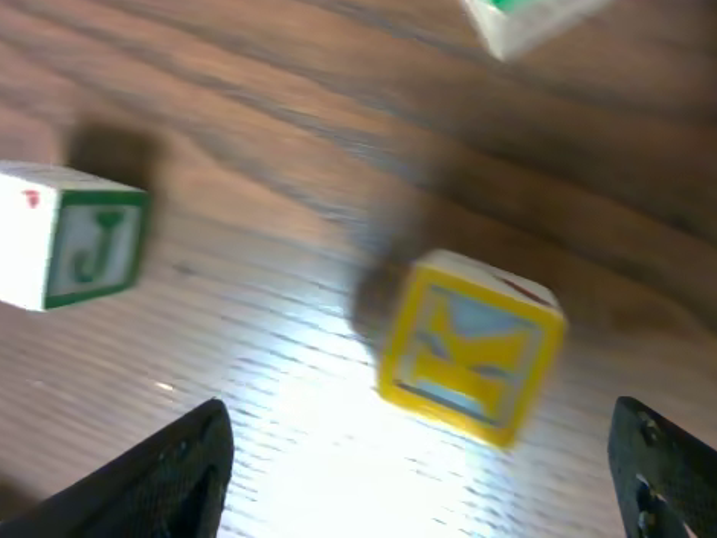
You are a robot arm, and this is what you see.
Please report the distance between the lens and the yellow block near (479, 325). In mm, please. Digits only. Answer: 97
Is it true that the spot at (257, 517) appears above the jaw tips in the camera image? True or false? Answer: false
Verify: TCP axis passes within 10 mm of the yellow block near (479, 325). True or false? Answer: false
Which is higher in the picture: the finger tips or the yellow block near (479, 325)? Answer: the yellow block near (479, 325)
